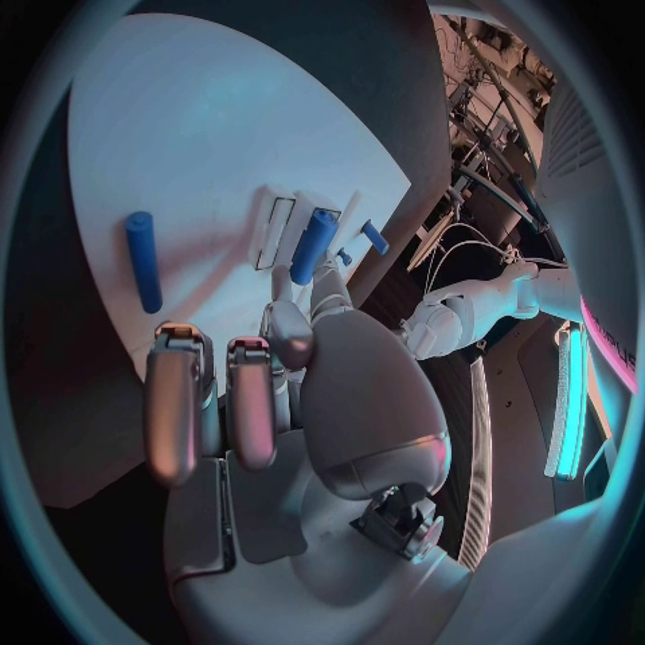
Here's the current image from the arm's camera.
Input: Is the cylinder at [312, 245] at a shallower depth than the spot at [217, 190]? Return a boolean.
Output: false
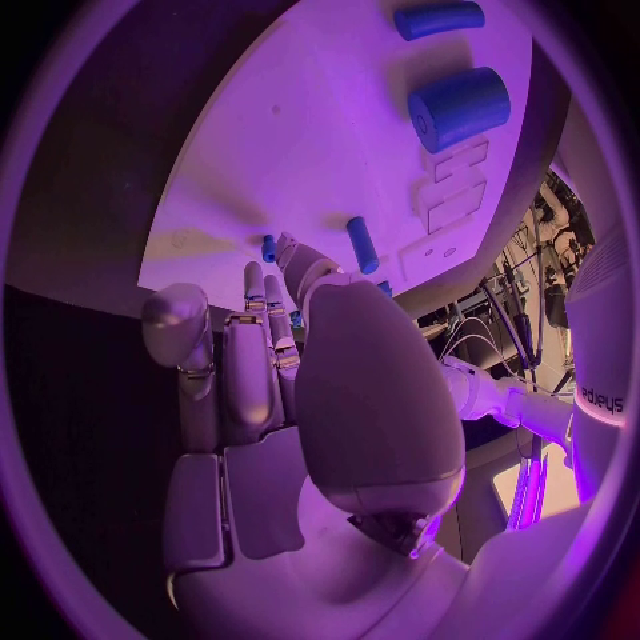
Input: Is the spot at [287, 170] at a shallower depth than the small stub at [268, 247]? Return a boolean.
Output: true
